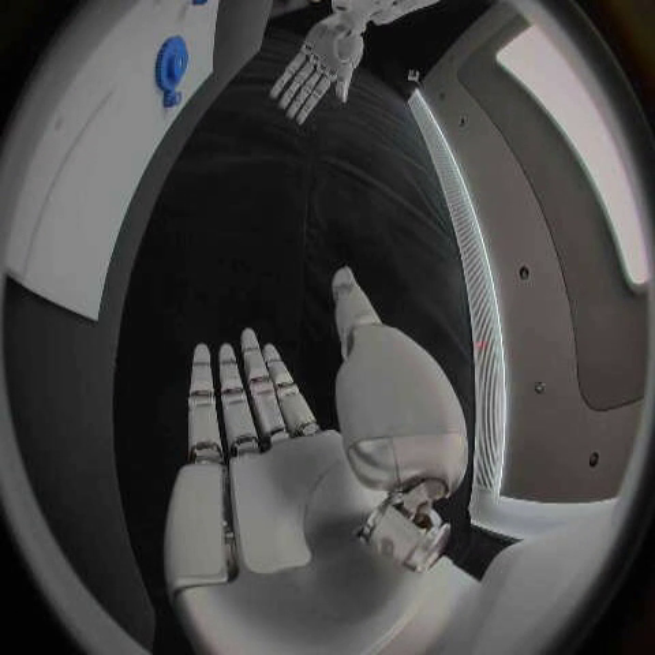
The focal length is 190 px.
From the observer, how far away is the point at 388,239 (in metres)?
0.961

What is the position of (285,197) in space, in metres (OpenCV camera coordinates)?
(-0.152, -0.431, 0.683)

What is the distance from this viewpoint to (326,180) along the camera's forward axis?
830 millimetres

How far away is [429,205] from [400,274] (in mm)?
832

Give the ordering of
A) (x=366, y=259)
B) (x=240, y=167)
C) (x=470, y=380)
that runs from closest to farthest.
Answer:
(x=240, y=167), (x=366, y=259), (x=470, y=380)

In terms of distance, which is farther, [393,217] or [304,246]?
[393,217]

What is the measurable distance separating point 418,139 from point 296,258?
222.1cm

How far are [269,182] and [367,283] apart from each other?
22.45 inches

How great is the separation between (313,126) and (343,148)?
21.8 centimetres

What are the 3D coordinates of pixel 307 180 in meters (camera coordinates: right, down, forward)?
(-0.069, -0.548, 0.758)

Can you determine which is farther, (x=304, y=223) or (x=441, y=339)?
(x=441, y=339)

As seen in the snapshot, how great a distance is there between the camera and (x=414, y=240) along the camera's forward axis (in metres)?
1.077

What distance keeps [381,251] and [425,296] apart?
0.384m

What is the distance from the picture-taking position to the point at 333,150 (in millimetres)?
899

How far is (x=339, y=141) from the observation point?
939mm

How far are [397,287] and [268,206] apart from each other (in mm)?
715

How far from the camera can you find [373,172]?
1.021m

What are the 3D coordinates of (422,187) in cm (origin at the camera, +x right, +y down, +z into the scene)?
(88.1, -98.1, 130.3)

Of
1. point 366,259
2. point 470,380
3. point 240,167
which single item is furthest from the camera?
point 470,380

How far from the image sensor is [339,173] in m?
0.880

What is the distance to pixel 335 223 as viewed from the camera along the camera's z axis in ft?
2.654

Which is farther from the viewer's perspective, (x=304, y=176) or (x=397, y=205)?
(x=397, y=205)

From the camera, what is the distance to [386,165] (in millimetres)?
1117
